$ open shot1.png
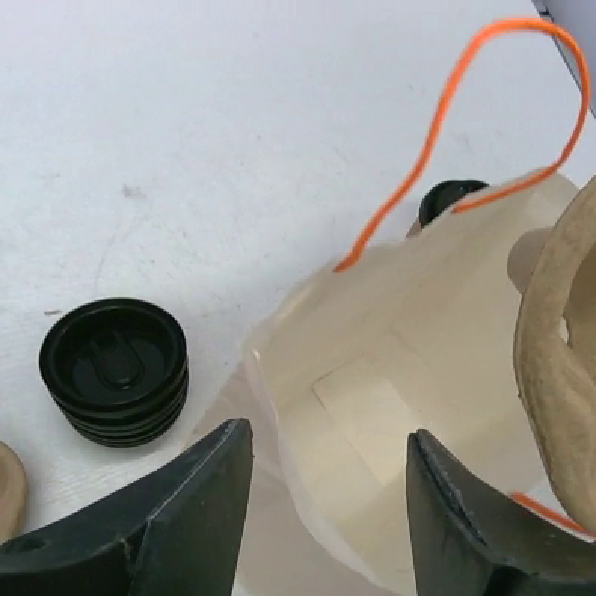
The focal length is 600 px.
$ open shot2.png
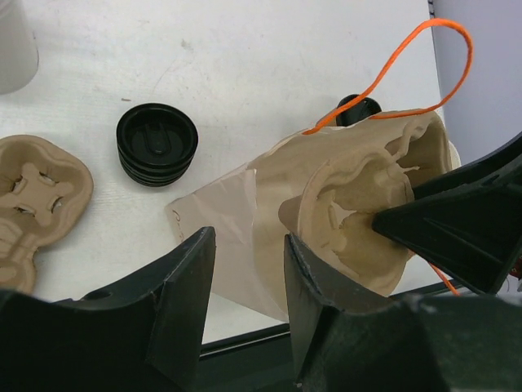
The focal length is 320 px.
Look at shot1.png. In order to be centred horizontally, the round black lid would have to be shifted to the left.
